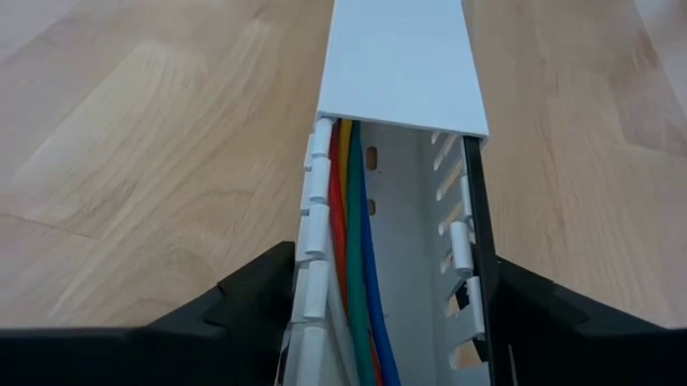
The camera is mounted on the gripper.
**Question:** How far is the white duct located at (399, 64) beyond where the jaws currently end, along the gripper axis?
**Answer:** Still 1.0 inches.

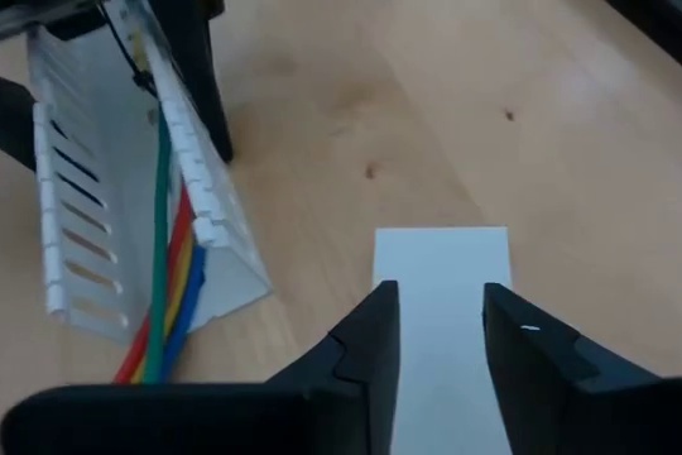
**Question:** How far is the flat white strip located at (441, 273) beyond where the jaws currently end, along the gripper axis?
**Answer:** Still 2.0 inches.

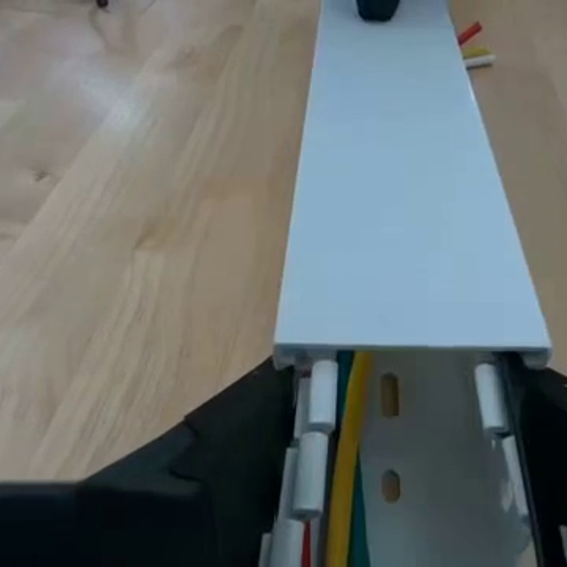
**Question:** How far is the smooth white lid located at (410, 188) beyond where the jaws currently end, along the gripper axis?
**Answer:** Still 1.1 inches.

